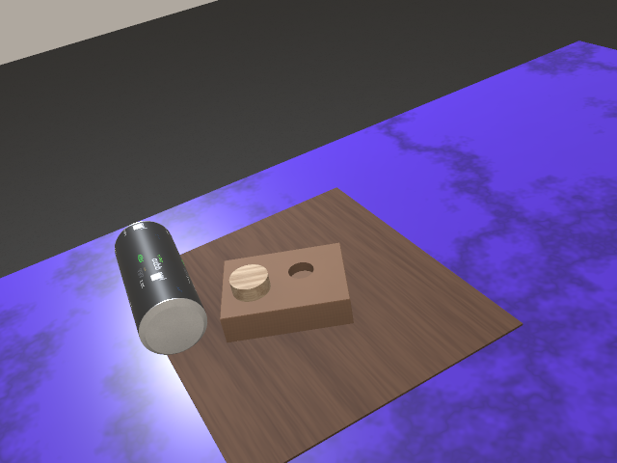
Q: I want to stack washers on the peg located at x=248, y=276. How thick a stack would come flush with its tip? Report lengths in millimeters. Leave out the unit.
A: 13
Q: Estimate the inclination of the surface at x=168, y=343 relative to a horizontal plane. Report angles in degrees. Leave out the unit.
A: 90
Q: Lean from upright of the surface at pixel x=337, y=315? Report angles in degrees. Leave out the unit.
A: 0
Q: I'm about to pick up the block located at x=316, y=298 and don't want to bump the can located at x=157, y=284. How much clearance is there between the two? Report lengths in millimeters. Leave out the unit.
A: 11
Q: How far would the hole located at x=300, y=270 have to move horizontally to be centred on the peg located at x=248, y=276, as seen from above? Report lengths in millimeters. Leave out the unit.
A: 44
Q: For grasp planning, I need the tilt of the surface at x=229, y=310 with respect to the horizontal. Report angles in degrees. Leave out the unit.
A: 0
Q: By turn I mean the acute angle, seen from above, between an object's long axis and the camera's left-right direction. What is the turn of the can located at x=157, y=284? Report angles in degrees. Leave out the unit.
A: 67
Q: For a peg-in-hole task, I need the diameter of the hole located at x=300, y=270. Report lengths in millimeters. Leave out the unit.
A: 21
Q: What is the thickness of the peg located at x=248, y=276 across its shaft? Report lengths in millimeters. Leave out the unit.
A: 32
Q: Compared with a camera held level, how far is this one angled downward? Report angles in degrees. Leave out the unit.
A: 34
